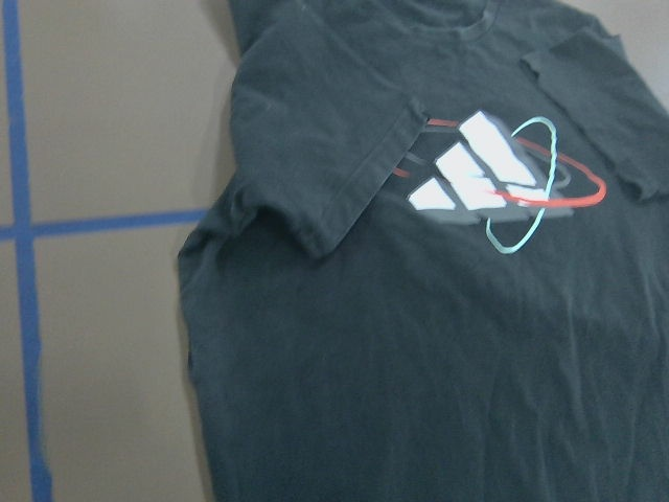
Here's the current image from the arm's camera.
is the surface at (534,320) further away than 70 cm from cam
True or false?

false

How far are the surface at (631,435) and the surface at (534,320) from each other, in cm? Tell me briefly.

That's roughly 11.3 cm.

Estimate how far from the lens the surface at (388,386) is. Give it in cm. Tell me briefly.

32.9 cm, roughly.

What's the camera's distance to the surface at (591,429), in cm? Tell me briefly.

That's 36.2 cm.

